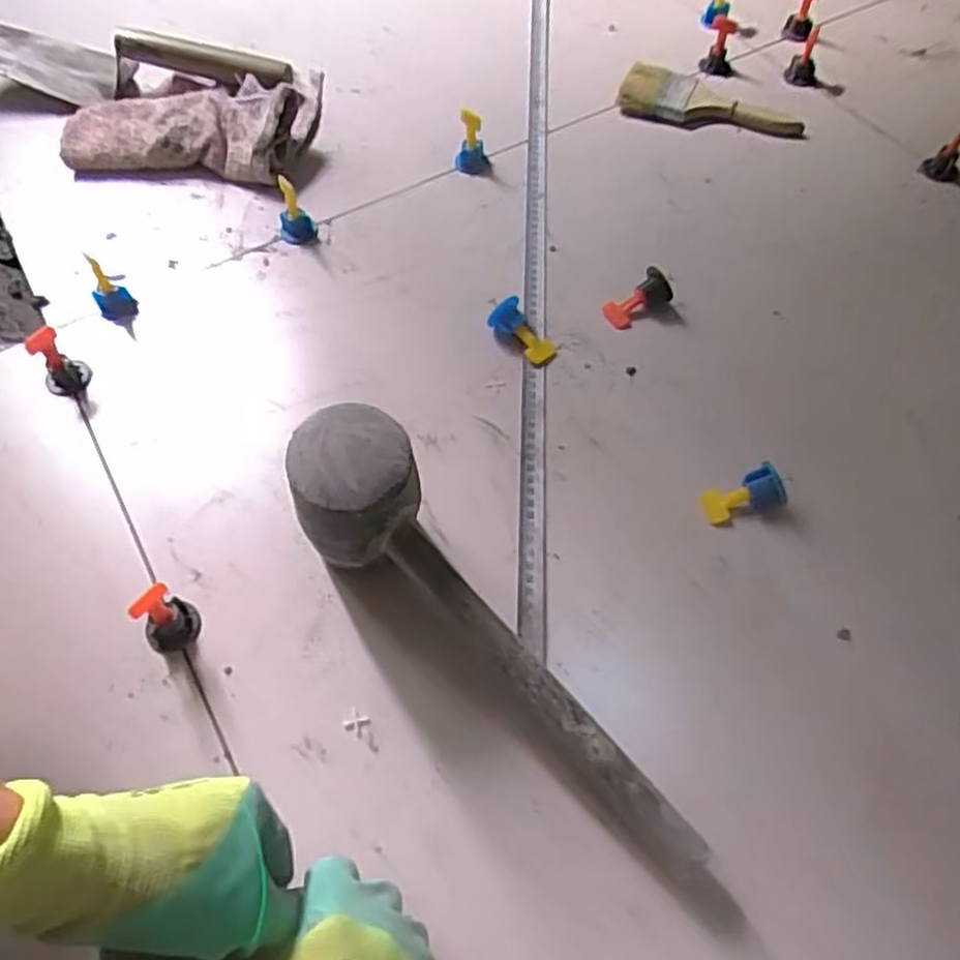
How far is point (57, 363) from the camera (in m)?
0.58
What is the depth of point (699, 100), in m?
0.72
